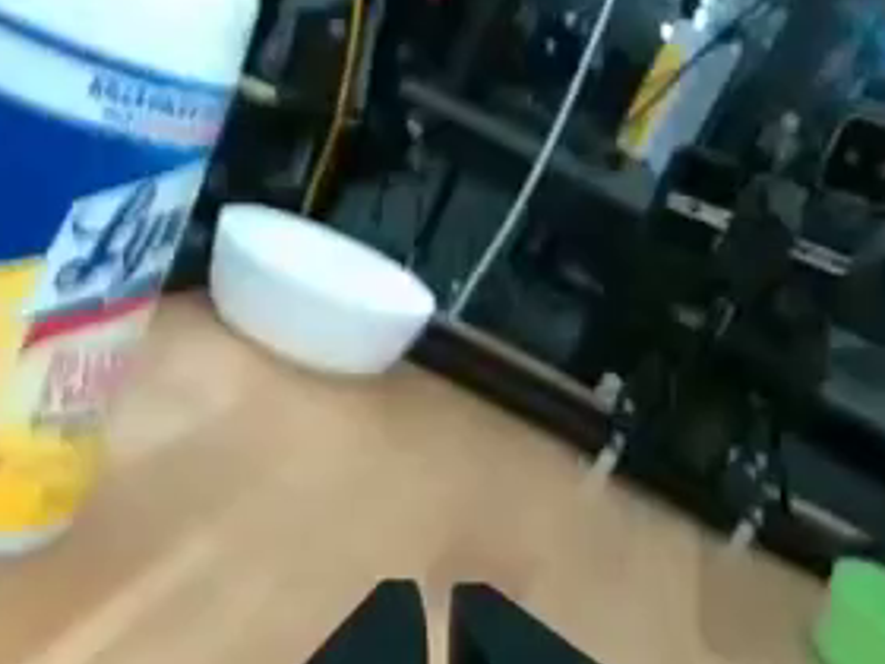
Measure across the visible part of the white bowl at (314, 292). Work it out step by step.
Physical size: about 14.0 cm
Opposite edges: (215, 246), (410, 343)
Size in the image = sqrt((410 - 215)^2 + (343 - 246)^2) = 218 px
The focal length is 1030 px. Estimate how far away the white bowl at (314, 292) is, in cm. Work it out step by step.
Distance from the camera = focal length * physical size / size in the image = 1030 * 14.0 / 218 = 66.1 cm
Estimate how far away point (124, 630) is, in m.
0.363
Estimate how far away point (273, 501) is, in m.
0.496
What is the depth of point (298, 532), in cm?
47.8
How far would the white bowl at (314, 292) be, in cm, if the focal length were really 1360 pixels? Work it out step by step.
Distance from the camera = focal length * physical size / size in the image = 1360 * 14.0 / 218 = 87.3 cm
